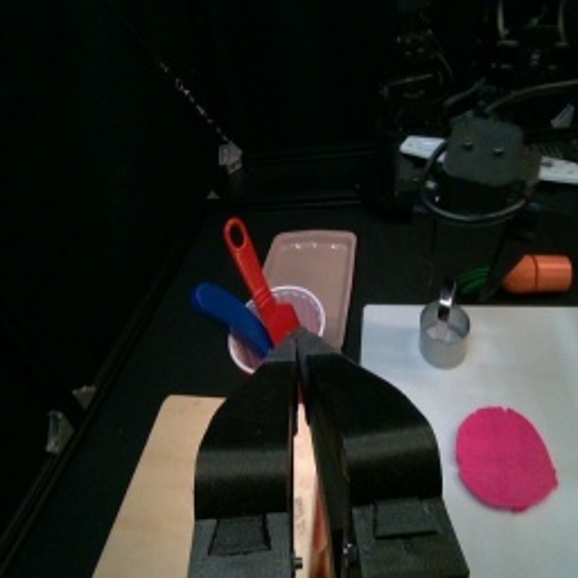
The pink dough disc lies at roughly 0.336 metres from the camera.
A grasp on the pink dough disc requires a jaw opening of about 0.082 metres.
